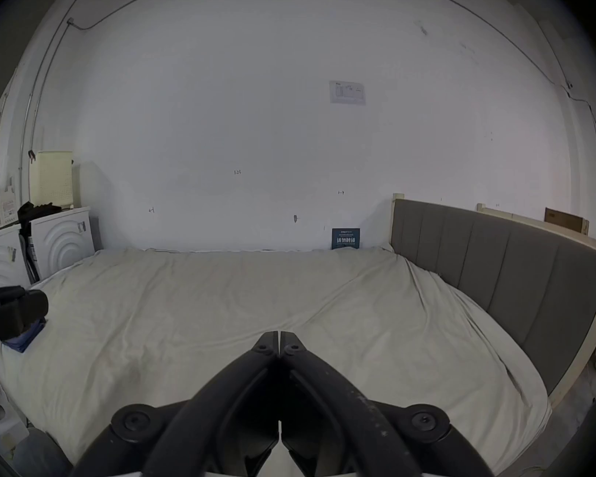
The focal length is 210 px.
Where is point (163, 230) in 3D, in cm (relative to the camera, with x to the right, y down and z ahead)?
(-90.2, -6.0, 120.3)

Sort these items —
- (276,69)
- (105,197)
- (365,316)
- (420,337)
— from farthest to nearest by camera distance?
(105,197) → (276,69) → (365,316) → (420,337)

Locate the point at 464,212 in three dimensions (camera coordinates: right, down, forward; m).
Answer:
(0.565, -0.090, 0.558)

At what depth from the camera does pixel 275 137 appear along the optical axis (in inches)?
43.67

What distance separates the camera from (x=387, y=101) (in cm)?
106.5

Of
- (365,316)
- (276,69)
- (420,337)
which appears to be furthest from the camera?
(276,69)

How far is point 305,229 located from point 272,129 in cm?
62.2

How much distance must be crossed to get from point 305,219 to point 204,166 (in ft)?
2.29

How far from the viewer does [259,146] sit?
3.670ft

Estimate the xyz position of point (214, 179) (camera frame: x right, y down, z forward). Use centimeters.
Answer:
(-49.9, -35.4, 115.0)

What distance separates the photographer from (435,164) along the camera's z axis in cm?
116.3

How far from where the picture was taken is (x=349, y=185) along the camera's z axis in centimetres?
118.8

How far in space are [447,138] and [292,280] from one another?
4.664 feet

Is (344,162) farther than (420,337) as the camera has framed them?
Yes

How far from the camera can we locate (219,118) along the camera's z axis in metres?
1.06

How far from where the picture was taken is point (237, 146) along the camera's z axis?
43.76 inches

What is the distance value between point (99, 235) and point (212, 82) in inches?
57.91

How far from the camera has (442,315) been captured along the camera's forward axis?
480mm

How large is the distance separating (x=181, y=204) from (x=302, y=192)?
76.3 cm

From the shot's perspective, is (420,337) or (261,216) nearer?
(420,337)

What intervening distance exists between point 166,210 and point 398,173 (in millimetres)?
1503

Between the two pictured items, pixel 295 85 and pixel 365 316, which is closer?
pixel 365 316

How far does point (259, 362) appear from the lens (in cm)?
7.6
